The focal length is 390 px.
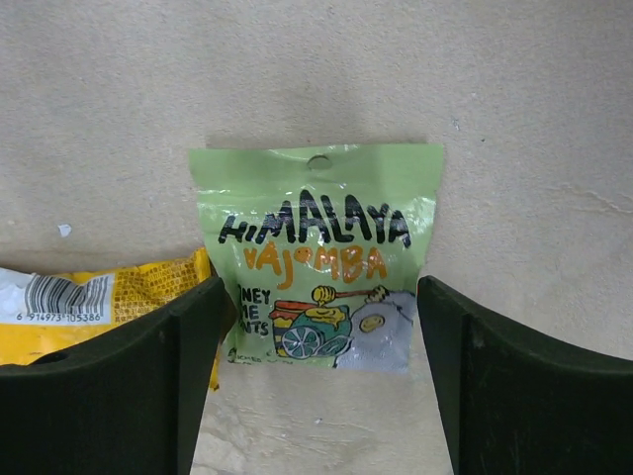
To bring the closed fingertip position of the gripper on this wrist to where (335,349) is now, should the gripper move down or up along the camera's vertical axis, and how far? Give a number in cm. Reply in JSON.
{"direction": "down", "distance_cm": 2.7}

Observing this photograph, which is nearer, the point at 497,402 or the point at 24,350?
the point at 497,402

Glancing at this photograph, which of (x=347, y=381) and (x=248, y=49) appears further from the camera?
(x=347, y=381)

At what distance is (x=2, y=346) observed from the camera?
141 millimetres

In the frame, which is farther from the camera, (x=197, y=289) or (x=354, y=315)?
(x=354, y=315)

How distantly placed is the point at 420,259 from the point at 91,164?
0.131 meters

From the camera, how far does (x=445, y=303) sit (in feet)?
0.380

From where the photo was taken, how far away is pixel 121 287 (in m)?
0.147

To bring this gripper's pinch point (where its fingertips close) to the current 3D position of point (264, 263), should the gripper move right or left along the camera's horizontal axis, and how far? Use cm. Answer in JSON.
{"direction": "left", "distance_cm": 2.1}

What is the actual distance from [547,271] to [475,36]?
0.320ft

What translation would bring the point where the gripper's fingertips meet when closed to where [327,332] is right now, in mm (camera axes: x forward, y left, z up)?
(3, -3, -20)

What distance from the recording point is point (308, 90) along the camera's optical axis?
136 millimetres

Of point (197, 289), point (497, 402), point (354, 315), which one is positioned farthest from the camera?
point (354, 315)

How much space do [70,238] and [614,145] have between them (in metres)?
0.216

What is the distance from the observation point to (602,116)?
138 millimetres

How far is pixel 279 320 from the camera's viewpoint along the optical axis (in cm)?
15.1

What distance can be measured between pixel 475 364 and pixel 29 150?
6.68 inches

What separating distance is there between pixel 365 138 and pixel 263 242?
0.054 meters

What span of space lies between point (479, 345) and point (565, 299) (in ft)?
0.333

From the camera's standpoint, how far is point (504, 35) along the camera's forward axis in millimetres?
129

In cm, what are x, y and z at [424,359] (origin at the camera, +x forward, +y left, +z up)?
(17.9, -4.7, -5.4)

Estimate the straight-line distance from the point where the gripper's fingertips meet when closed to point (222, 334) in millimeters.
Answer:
45

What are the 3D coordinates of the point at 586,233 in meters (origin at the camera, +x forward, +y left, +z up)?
(0.155, -0.106, 0.004)

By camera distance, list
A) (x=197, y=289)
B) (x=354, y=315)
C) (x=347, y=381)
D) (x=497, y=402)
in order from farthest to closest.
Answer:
(x=347, y=381) → (x=354, y=315) → (x=197, y=289) → (x=497, y=402)

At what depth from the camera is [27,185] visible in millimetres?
150

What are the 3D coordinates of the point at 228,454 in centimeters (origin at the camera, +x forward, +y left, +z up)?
(20.3, 5.0, -11.2)

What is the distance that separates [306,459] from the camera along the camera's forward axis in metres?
0.204
